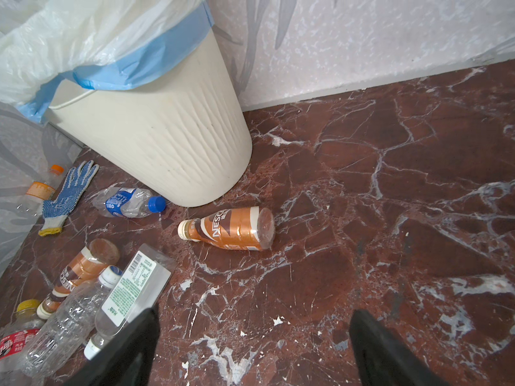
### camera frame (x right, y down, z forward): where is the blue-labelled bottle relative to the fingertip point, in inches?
[-10.3, -1.4, 13.5]

